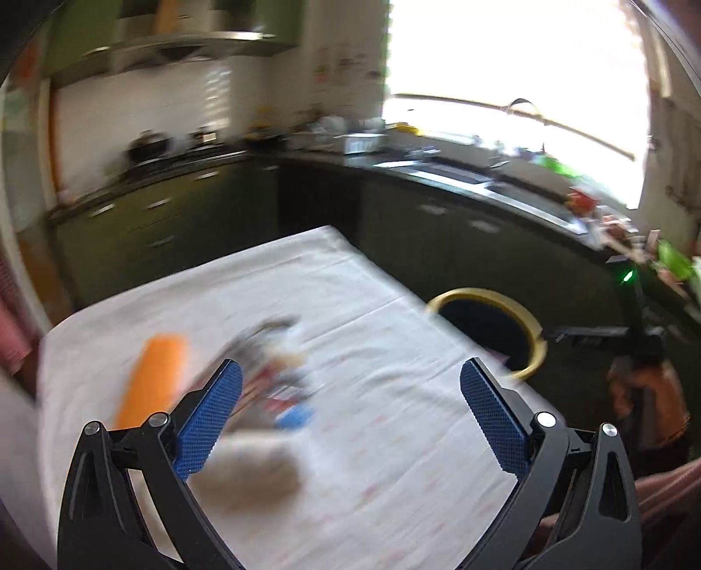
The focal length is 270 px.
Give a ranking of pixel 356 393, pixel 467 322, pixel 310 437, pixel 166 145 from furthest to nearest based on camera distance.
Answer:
pixel 166 145, pixel 467 322, pixel 356 393, pixel 310 437

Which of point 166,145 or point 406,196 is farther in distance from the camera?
point 166,145

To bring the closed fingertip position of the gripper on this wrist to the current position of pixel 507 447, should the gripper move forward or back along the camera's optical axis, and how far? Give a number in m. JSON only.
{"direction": "back", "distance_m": 0.068}

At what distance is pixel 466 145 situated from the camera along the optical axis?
111.8 cm

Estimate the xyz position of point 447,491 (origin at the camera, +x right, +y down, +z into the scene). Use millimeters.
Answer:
(88, 179, 177)

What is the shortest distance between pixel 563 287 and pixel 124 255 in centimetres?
190.3

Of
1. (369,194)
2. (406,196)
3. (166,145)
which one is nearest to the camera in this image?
(406,196)

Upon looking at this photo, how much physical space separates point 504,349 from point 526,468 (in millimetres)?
525

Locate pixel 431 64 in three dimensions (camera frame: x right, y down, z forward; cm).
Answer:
(46.2, -123.7, 104.2)

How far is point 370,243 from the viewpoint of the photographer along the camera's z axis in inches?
42.47

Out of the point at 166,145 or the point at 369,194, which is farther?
the point at 166,145

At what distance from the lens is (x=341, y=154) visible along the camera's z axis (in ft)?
4.075

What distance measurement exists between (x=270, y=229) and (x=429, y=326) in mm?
1406

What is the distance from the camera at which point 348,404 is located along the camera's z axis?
25.7 centimetres

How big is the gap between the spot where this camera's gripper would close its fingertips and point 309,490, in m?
0.147

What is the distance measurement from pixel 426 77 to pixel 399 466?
166.2cm

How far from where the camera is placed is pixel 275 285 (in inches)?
16.61

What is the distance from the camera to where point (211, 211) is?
1.396 m

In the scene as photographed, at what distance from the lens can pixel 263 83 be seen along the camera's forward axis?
163.7 centimetres

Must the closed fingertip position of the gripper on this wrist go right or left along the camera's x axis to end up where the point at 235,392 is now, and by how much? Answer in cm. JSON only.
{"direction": "left", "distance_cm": 4.7}

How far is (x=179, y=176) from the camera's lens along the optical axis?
115.7 cm

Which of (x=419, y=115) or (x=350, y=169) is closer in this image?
(x=350, y=169)

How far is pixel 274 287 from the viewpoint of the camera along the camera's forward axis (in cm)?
41.7

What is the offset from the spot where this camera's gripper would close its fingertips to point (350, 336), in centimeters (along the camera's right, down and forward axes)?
(0.3, 2.6, 20.8)

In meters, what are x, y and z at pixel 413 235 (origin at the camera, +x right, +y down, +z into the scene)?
(0.233, -0.191, 0.921)

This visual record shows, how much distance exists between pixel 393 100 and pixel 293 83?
0.809 m

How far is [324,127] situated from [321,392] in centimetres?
157.7
